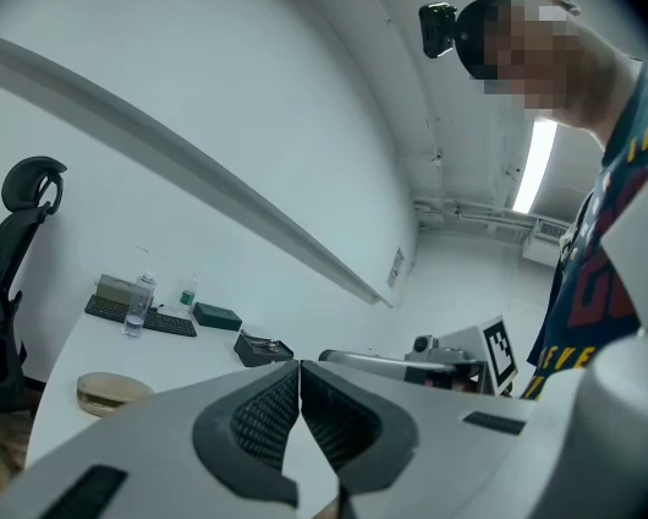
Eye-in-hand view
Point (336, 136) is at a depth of 1.23m.
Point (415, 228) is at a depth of 3.10m.
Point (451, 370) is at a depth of 0.11m.
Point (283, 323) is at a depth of 1.36m.
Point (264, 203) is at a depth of 0.98m.
